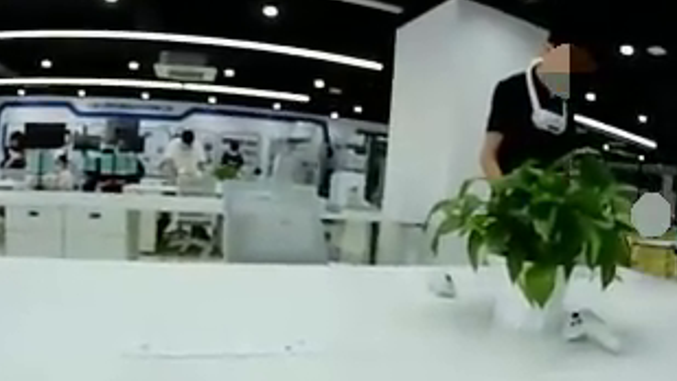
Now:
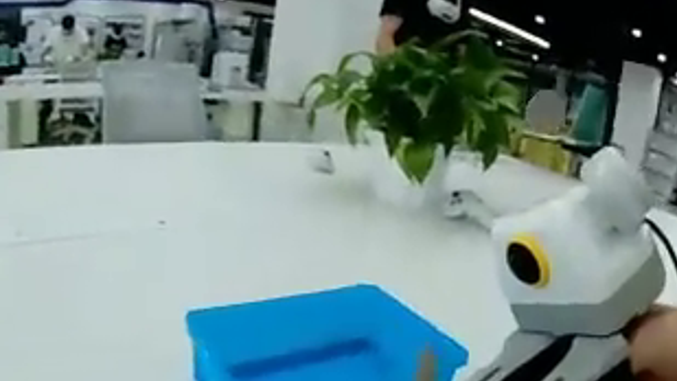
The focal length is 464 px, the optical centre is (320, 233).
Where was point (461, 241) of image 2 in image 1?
[583, 365]
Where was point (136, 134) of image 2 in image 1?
[256, 251]
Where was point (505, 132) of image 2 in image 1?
[621, 248]
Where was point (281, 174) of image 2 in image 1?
[404, 299]
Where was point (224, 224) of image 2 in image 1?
[351, 351]
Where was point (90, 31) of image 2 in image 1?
[208, 146]
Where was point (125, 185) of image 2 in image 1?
[251, 306]
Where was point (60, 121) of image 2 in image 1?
[177, 232]
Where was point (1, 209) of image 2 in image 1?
[125, 320]
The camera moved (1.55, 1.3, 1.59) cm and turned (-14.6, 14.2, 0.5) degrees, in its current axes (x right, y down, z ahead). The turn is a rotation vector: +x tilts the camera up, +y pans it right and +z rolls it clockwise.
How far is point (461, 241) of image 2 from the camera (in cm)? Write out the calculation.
In image 1: (583, 365)
Lens distortion: too large to triangulate
Depth ≈ 69.4 cm
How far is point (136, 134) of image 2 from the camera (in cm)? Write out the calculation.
In image 1: (256, 251)
Lens distortion: too large to triangulate
Depth ≈ 160.5 cm
